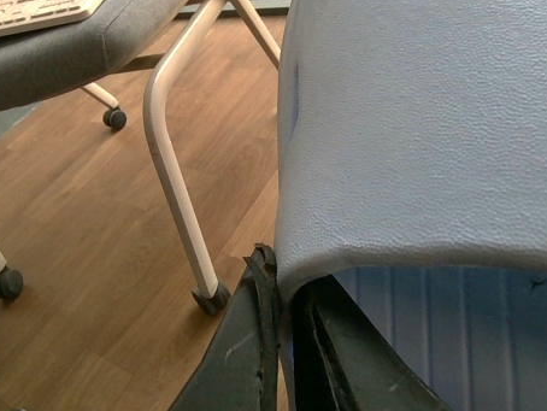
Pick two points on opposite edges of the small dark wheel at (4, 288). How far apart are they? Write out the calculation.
Real size ≈ 6.3 cm
Edges: (2, 300), (8, 269)
Size in the image = √((8 - 2)² + (300 - 269)²) = 32 px
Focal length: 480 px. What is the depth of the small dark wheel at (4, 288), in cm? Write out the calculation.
Depth = focal length · real size / size in the image = 480 · 6.3 / 32 = 94.5 cm
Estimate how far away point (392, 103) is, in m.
0.08
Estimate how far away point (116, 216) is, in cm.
105.5
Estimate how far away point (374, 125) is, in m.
0.08
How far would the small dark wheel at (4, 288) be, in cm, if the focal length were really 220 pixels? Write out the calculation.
Depth = focal length · real size / size in the image = 220 · 6.3 / 32 = 43.3 cm
